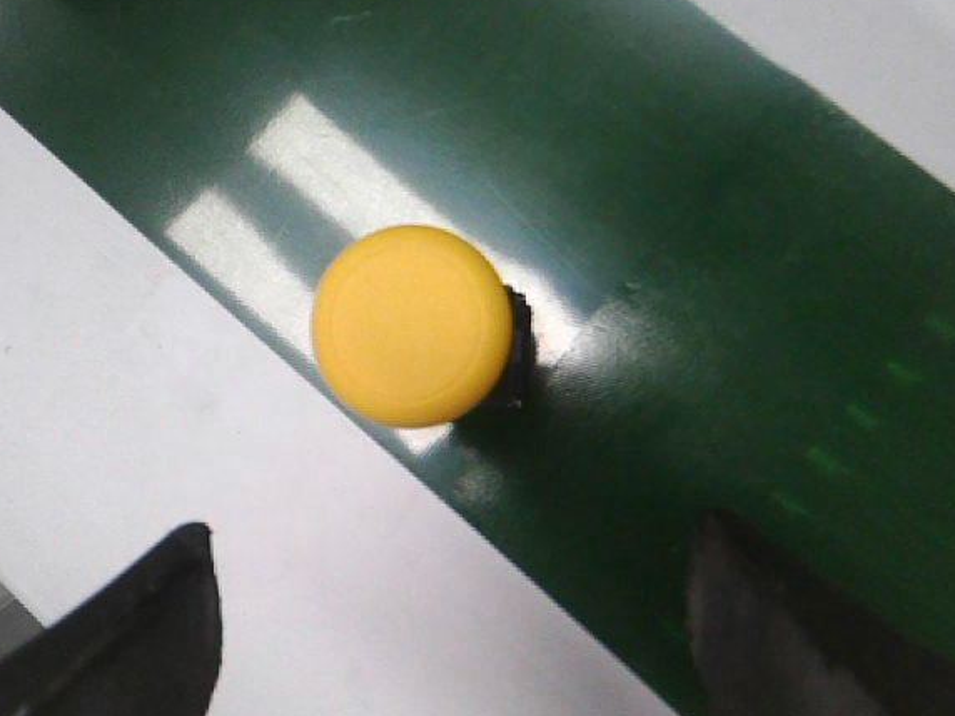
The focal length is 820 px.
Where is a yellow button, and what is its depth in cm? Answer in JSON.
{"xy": [411, 309], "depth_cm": 12.6}
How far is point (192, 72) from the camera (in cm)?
24.0
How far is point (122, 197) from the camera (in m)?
0.241
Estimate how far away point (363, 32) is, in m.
0.233
